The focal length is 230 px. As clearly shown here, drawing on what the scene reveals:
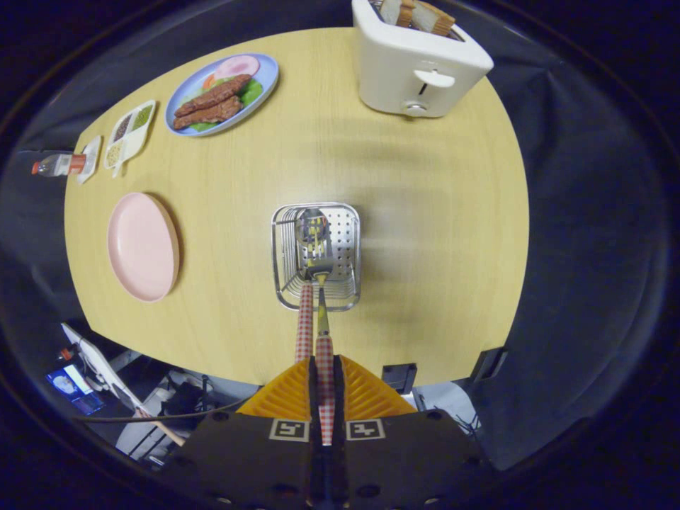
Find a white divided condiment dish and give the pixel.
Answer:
[129,134]

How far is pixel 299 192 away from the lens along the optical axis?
0.282m

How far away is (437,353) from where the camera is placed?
12.46 inches

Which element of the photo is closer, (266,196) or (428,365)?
(266,196)

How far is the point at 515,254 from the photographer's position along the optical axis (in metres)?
0.287

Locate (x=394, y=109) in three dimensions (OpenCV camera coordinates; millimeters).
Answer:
(72, -212, 226)

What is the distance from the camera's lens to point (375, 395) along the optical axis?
8.6 centimetres

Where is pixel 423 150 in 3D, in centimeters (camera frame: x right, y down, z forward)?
(11.5, -16.2, 26.3)

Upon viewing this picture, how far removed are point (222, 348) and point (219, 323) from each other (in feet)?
0.211

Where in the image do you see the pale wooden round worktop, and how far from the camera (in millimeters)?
[421,234], 287 millimeters

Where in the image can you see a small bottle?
(58, 165)

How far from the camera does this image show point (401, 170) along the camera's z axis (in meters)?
0.271

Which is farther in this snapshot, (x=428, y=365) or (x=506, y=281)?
(x=428, y=365)

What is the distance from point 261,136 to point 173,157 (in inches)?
6.60

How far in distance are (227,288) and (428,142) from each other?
14.84 inches

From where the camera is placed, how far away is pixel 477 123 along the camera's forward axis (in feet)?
0.803

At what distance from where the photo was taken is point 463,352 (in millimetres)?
316

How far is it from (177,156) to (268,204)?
0.206m

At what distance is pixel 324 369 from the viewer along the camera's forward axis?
0.120 m

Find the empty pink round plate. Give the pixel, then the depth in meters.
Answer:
[143, 246], 0.294 meters
